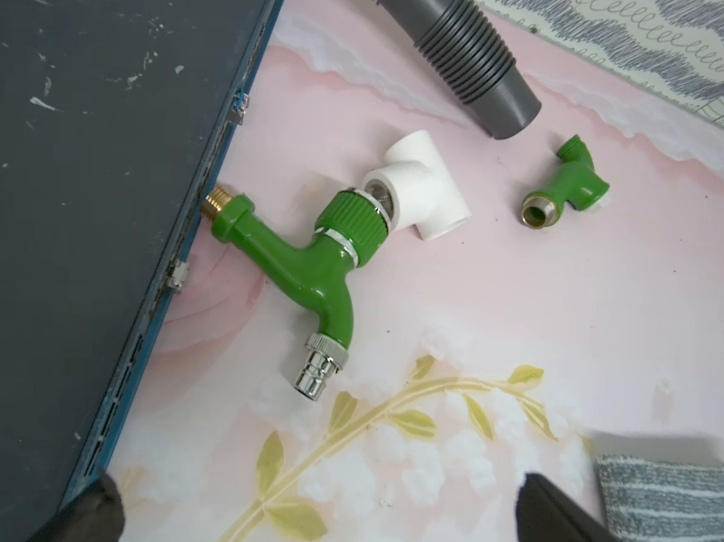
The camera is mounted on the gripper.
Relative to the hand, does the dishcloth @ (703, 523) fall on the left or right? right
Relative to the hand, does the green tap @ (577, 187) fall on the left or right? right
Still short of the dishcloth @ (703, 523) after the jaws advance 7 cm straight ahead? Yes
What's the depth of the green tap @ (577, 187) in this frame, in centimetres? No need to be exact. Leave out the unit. 32
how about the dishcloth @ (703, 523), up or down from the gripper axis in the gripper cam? down
